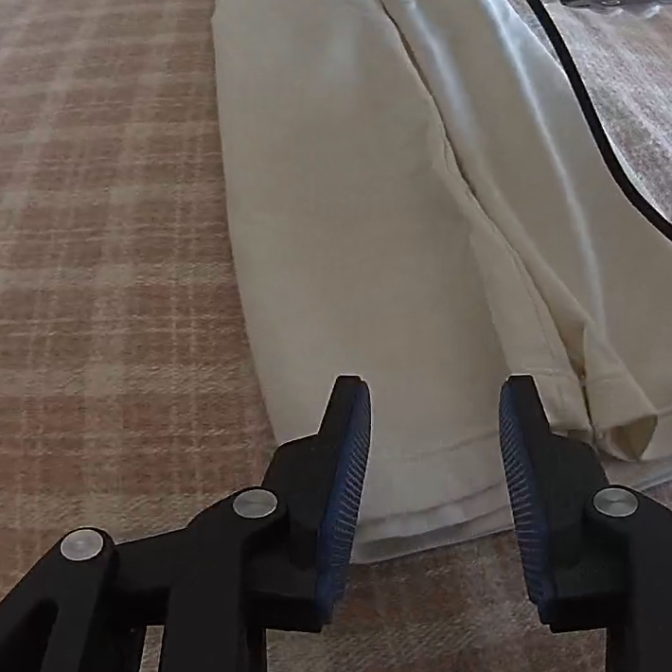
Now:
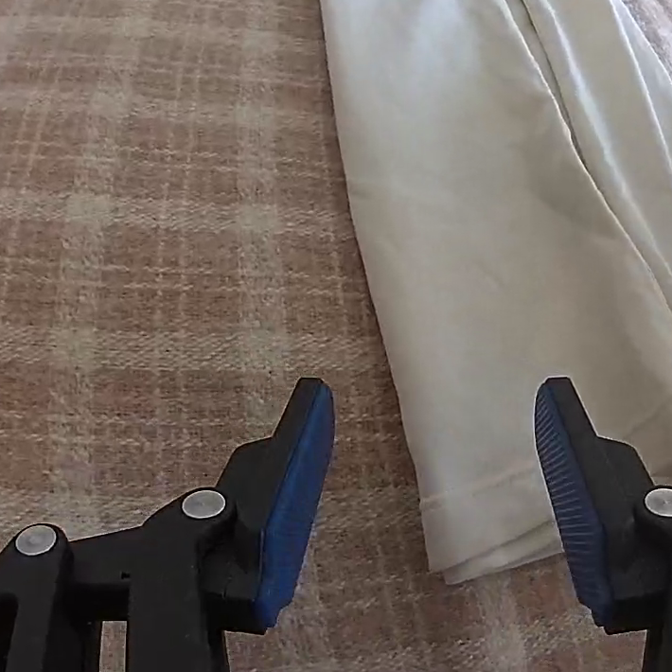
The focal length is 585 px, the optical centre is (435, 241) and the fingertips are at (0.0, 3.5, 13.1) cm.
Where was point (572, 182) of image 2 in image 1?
[450, 199]
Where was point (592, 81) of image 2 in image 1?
[476, 107]
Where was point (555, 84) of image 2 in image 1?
[441, 115]
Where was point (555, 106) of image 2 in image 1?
[440, 134]
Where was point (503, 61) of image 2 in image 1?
[393, 101]
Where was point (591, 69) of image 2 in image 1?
[475, 96]
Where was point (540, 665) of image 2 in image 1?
[531, 641]
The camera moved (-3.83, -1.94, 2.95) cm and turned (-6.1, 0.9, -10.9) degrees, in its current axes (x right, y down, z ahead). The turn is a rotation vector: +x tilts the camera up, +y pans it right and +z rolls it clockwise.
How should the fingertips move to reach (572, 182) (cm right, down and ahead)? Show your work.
Match in image 1: (450, 199)
Lens distortion: small
Corrected for the turn = (450, 199) rotated by (6.1, -0.9, 10.9) degrees = (455, 139)
Parallax in x = 455 - 572 = -117 px
Pixels from centre = 455 - 435 = 20 px
Depth = (focal length * move right - pixels from centre * move ahead) / parallax = (585 * (-3.83) - 20 * 2.95) / (-117) = (-2240.55 - 59) / (-117) = -2299.55 / (-117) = 19.7 cm
Right of the camera = (x - centre x) * depth / focal length = (572 - 435) * 19.7 / 585 = 4.6 cm
Down from the camera = (y - centre y) * depth / focal length = (182 - 241) * 19.7 / 585 = -2.0 cm
Offset = (right, down, depth) - fingertips = (4.6, -2.0, 19.7) - (0.0, 3.5, 13.1) = (4.6, -5.5, 6.6) cm
If I closed now, would that point be between the fingertips? no
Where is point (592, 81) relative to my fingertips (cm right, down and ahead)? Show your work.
Match in image 1: (476, 107)
Lens distortion: too large to triangulate
Estimated depth ~ 24.1 cm
Right of the camera ~ 6.8 cm
Down from the camera ~ -7.0 cm
Offset = (right, down, depth) - fingertips = (6.8, -7.0, 24.1) - (0.0, 3.5, 13.1) = (6.8, -10.5, 11.0) cm
If I closed now, would that point be between the fingertips? no
